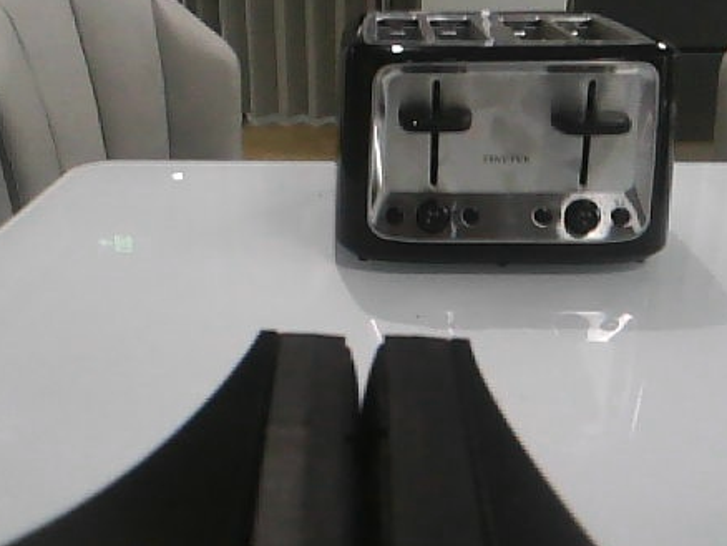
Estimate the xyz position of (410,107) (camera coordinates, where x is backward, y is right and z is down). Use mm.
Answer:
(-609, 36, -126)

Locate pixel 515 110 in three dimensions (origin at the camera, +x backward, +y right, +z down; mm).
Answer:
(-610, 115, -123)

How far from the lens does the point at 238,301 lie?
23.96 inches

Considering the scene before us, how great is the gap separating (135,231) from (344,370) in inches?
26.52

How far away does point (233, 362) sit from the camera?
0.526 metres

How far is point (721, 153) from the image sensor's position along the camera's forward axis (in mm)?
1695

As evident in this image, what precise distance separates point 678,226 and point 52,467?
0.572 metres

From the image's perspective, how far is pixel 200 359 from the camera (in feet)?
1.741

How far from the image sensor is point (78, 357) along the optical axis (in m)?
0.534

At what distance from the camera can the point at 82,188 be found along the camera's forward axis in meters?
0.868

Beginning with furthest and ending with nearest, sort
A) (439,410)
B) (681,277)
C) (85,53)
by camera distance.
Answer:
(85,53) > (681,277) > (439,410)

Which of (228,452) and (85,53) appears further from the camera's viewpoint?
(85,53)

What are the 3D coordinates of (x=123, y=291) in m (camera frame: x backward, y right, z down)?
(-0.628, -0.184, 0.014)

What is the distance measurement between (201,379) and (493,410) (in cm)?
42.7

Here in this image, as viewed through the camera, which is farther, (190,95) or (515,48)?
(190,95)

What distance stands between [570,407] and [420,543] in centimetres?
41.9

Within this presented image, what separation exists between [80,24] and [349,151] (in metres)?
1.089

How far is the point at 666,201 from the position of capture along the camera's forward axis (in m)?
0.640

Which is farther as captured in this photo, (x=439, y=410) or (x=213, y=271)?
(x=213, y=271)

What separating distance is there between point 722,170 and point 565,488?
62.0cm

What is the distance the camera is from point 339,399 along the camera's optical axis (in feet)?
0.330

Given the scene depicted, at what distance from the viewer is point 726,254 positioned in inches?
27.19

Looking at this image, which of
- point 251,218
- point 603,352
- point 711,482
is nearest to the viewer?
point 711,482
